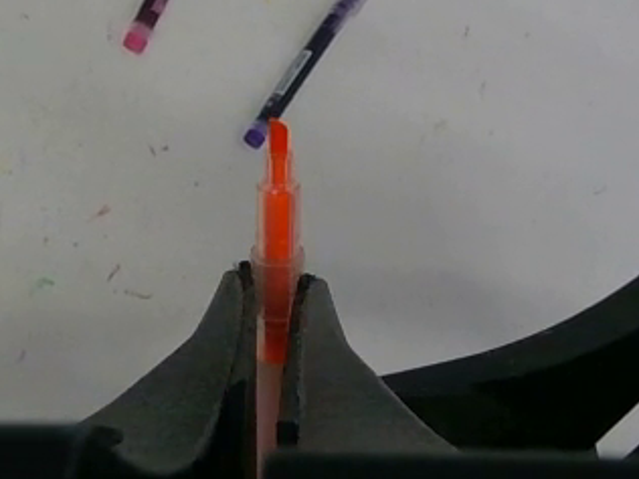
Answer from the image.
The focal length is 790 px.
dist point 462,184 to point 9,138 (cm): 27
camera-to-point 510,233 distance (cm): 52
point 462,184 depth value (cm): 49
